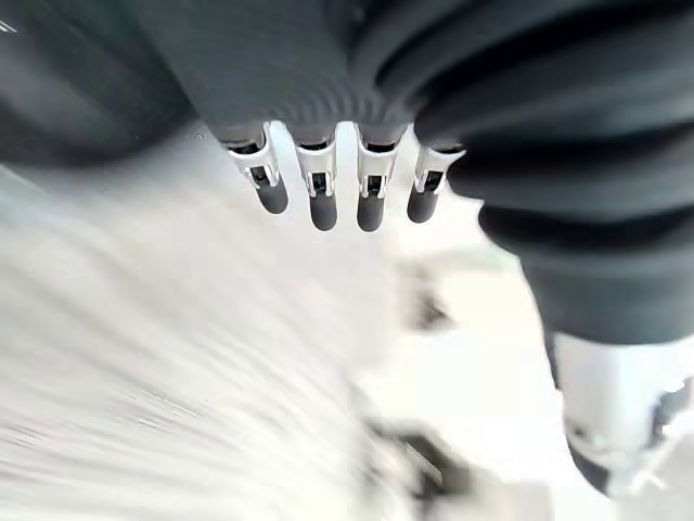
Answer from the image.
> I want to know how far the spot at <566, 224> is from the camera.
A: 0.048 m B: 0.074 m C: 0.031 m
B
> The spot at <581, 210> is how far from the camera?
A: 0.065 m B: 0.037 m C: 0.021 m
A
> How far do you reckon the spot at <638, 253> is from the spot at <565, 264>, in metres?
0.013 m
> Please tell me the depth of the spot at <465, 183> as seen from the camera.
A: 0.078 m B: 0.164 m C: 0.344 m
A
